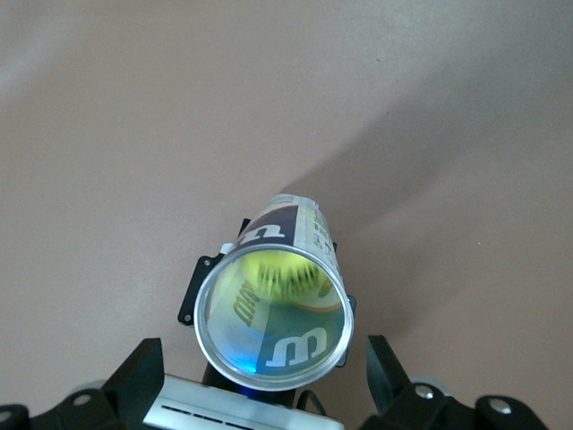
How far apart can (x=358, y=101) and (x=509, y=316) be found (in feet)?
0.909

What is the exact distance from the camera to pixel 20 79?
1.162 ft

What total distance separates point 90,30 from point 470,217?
0.422m

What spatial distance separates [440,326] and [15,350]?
50.7 cm

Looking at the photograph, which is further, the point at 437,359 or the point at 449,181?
the point at 437,359

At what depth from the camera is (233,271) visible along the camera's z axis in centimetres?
20.2

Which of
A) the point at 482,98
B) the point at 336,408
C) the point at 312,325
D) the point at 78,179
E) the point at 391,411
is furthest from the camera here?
the point at 336,408

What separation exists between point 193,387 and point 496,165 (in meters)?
0.328

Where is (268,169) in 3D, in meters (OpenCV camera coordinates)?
(-0.021, -0.048, 0.355)

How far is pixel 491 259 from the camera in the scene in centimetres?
35.5

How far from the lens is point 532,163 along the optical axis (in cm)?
33.3

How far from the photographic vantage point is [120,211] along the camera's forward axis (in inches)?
14.78

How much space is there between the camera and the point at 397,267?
14.38 inches

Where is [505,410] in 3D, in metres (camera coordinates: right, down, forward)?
(0.058, 0.052, 0.092)

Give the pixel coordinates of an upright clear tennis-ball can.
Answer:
[273, 313]

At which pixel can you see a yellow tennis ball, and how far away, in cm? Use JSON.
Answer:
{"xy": [277, 278], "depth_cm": 22.1}

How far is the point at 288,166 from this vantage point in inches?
13.88

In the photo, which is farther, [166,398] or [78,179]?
[78,179]

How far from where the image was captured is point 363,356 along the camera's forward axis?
384 millimetres
